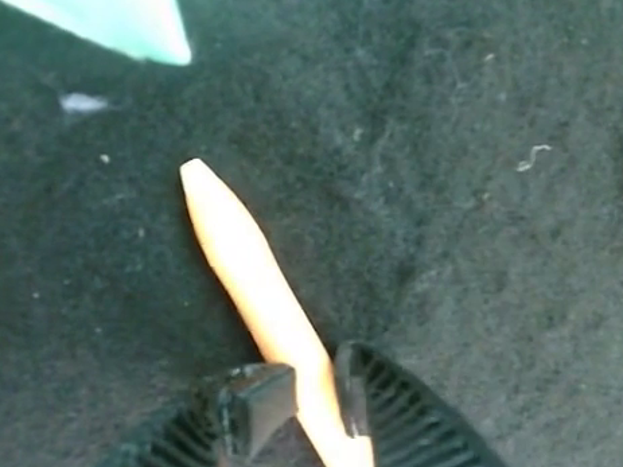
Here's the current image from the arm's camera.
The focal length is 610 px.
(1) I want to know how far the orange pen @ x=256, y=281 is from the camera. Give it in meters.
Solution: 0.130 meters
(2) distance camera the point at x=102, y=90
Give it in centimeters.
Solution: 12.7 centimeters
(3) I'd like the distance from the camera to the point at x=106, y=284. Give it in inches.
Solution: 5.2 inches
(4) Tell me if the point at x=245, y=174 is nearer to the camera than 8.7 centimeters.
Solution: No
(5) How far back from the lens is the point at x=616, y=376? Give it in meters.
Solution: 0.155 meters
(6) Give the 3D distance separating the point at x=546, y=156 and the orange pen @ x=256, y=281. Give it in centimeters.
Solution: 7.4 centimeters
